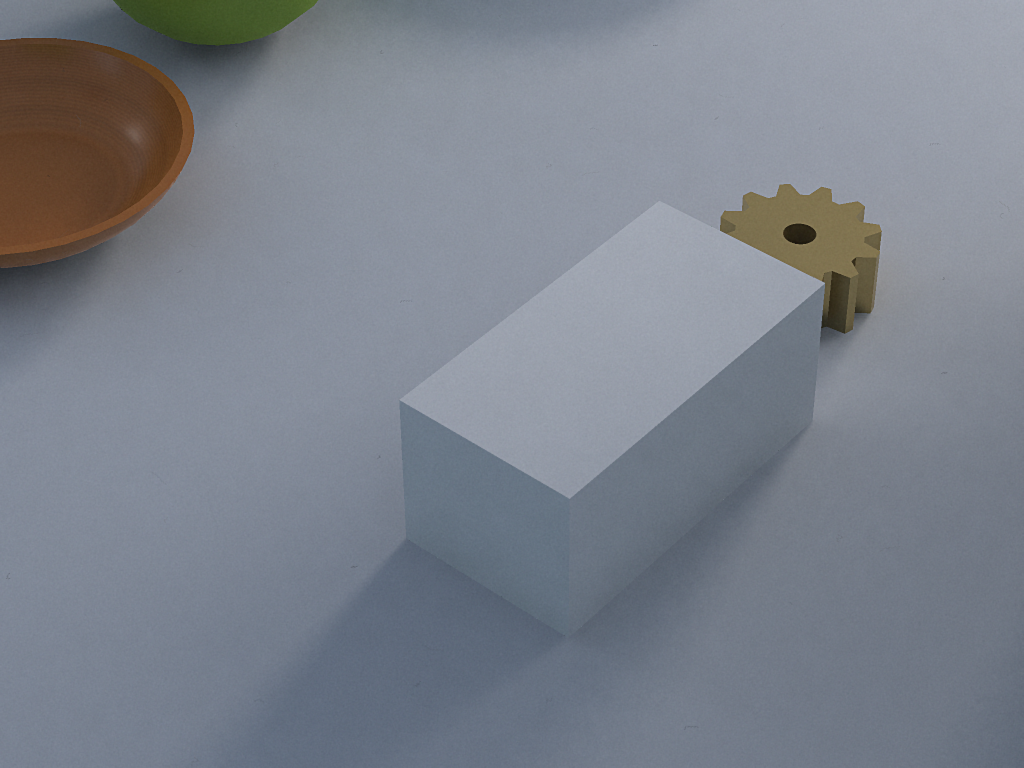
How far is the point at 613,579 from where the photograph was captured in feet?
1.902

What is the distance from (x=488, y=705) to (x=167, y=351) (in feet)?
0.464

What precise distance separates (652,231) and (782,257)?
0.047 metres

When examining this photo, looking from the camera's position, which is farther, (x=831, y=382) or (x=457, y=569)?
(x=831, y=382)

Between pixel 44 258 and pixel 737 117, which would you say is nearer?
pixel 44 258

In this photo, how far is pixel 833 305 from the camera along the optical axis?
25.48 inches

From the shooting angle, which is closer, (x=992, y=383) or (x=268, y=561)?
(x=268, y=561)

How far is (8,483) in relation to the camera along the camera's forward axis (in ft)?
2.011

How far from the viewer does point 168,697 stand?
22.16 inches

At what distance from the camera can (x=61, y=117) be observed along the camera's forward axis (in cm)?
71.2

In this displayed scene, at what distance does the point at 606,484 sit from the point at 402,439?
0.050m

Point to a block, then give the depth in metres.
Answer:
(610,414), 0.566 metres

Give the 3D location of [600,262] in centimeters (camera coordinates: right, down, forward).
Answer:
(2.0, -2.8, 60.5)

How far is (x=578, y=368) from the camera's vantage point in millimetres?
577

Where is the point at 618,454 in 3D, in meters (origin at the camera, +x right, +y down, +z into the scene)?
(0.023, 0.015, 0.556)

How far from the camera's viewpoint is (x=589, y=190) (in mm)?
695

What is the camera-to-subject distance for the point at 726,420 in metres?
0.589

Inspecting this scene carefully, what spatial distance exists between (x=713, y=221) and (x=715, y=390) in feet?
0.379
